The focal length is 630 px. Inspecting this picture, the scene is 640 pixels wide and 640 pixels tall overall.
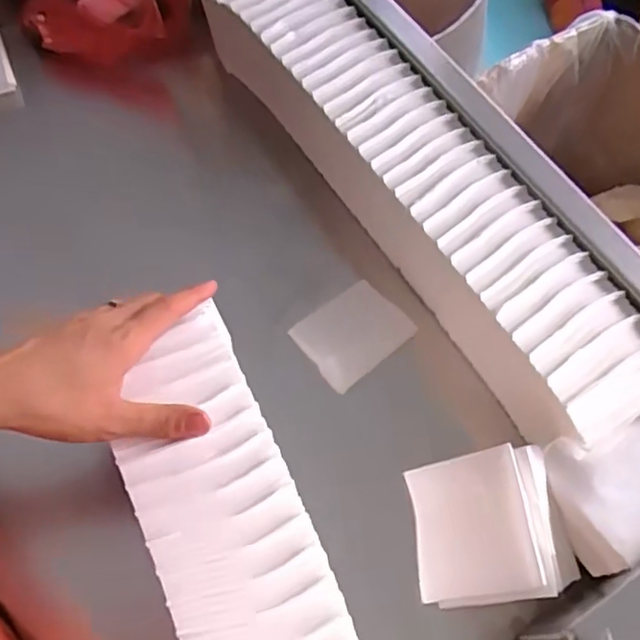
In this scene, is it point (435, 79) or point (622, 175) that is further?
point (622, 175)

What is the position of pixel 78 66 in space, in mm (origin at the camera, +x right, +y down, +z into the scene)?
(-269, -283, 731)

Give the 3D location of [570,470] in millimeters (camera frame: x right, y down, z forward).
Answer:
(181, 109, 443)

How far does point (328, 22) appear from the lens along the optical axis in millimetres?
620

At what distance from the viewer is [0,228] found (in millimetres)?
776

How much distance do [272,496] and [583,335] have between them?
0.252 metres

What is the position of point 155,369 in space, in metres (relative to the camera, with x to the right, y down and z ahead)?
(-0.113, 0.035, 0.443)

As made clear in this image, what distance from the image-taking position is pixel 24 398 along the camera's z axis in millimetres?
380

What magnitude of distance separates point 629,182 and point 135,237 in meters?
0.756

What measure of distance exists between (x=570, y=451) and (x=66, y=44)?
2.166ft

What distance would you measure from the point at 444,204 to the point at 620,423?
0.216m

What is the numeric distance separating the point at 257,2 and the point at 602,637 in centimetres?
61.6

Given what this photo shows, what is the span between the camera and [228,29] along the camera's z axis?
0.653 metres

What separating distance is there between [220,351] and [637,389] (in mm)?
301

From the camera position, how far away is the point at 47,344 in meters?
0.398

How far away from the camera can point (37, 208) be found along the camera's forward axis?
771 millimetres

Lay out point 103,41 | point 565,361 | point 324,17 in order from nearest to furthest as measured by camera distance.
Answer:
point 565,361 → point 324,17 → point 103,41

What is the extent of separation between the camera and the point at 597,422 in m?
0.433

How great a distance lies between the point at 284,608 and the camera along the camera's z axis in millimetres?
369

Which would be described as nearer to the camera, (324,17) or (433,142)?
(433,142)

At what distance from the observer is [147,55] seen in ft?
2.321

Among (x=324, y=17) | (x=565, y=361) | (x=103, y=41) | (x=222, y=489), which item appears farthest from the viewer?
(x=103, y=41)

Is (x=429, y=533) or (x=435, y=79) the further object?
(x=435, y=79)
